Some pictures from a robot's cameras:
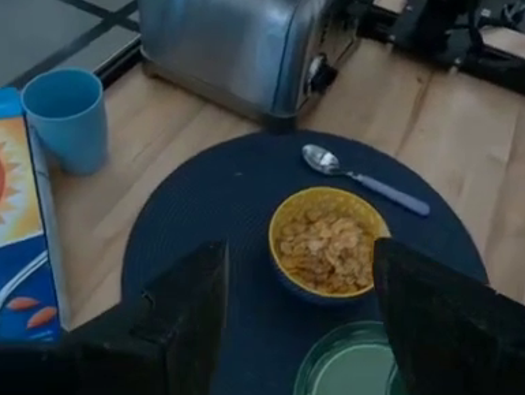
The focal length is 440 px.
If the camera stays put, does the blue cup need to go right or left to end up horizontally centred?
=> right
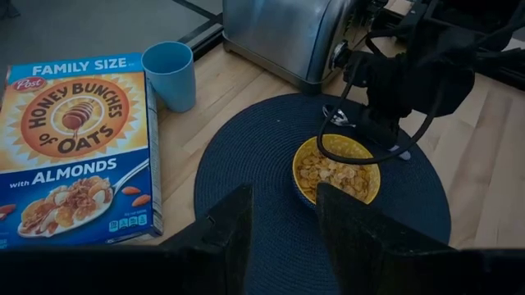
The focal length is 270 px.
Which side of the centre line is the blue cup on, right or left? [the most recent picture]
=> left
